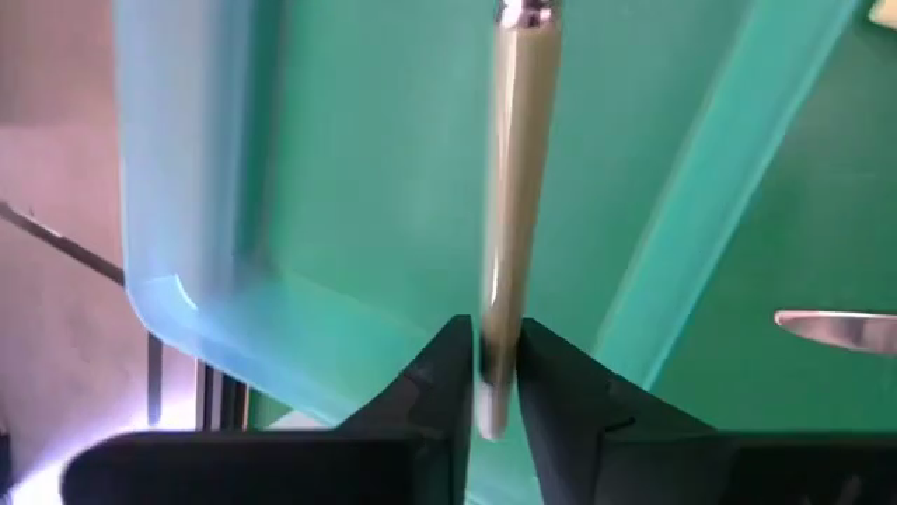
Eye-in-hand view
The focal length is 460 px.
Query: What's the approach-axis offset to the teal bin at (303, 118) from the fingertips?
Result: Around 10.9 centimetres forward.
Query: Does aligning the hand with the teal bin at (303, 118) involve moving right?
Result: No.
